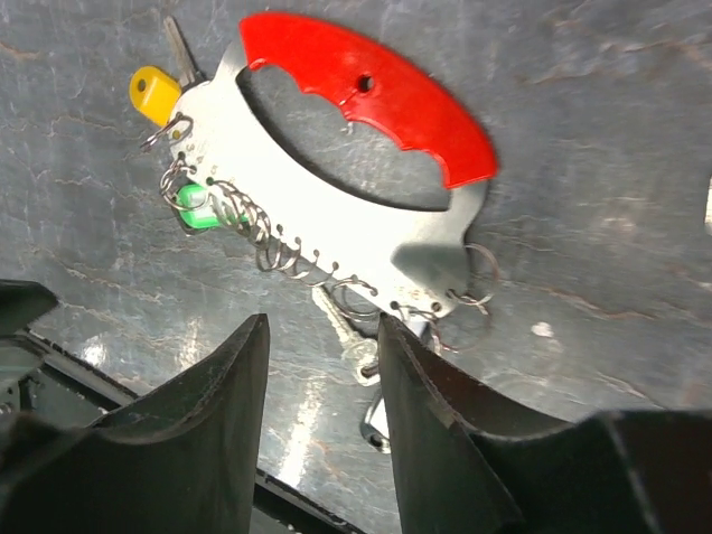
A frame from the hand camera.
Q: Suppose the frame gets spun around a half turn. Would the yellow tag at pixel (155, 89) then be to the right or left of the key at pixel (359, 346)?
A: right
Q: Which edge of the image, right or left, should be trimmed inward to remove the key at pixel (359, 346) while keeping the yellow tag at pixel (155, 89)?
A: right
